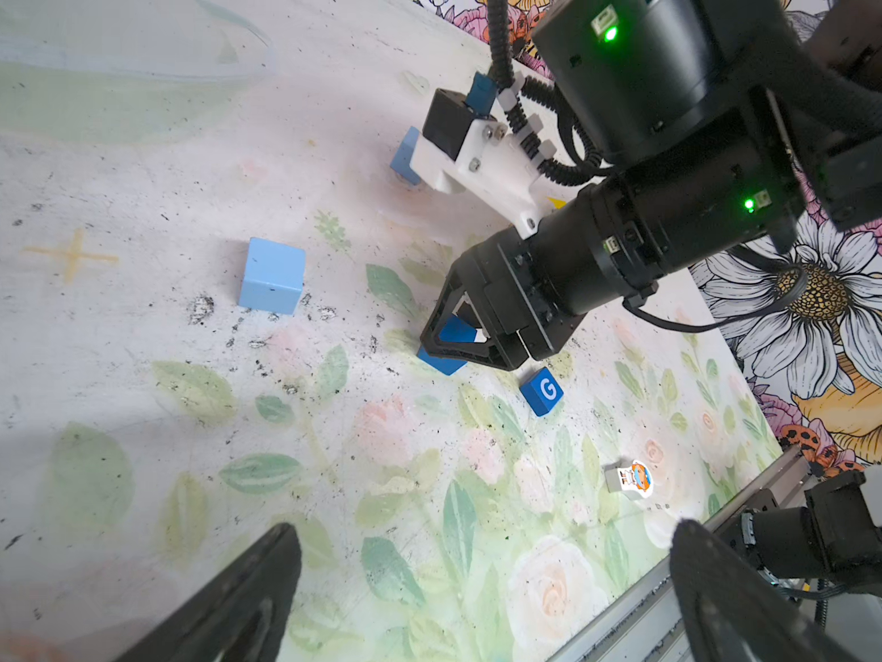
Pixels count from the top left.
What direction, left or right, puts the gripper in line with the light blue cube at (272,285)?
From what I can see, left.
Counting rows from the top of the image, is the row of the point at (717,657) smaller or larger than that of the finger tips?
The row number is larger for the point at (717,657).
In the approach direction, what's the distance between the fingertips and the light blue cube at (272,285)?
About 0.149m along the axis.
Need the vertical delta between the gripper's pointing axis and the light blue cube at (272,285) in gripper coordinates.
0.009m up relative to the gripper axis.
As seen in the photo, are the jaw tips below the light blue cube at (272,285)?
Yes.
